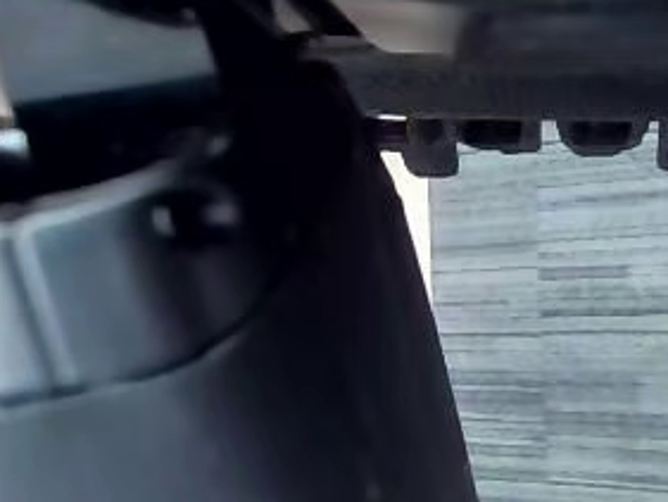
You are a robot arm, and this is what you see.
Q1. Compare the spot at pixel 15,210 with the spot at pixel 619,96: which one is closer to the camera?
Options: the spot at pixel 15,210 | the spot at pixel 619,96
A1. the spot at pixel 15,210

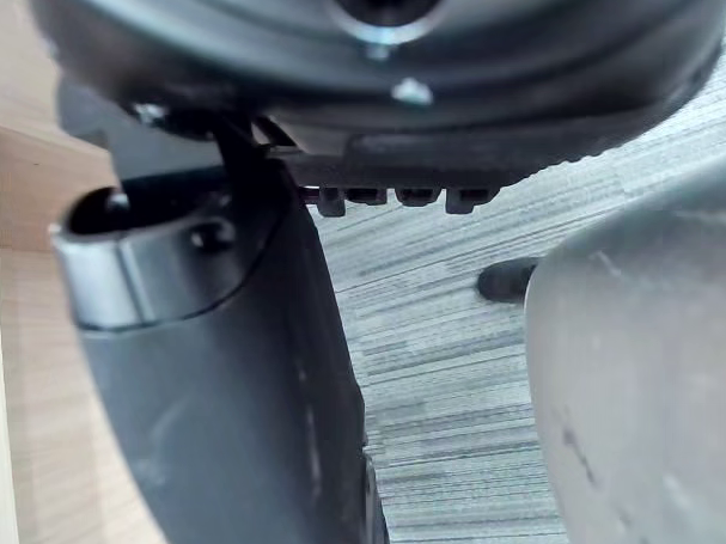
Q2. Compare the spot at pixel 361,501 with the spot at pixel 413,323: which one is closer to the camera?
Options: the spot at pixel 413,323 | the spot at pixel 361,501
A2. the spot at pixel 361,501

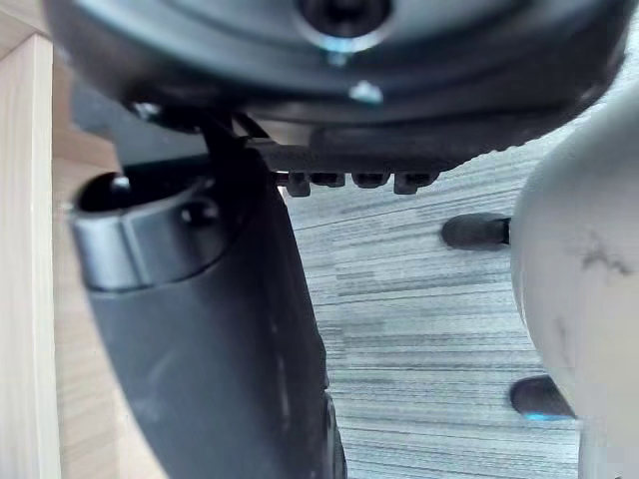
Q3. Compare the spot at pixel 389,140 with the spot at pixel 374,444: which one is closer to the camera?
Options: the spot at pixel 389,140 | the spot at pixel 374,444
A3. the spot at pixel 389,140

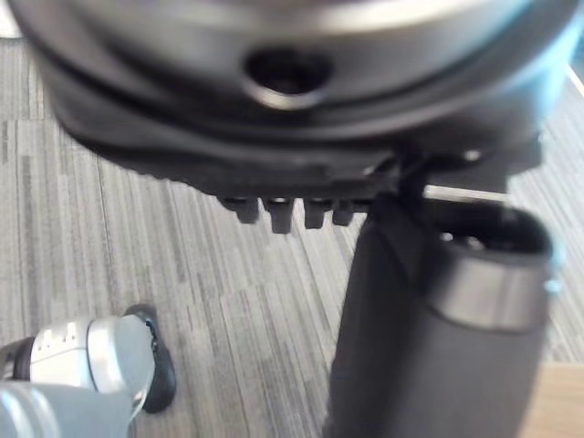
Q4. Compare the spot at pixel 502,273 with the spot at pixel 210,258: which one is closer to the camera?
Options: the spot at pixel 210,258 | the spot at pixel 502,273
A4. the spot at pixel 502,273

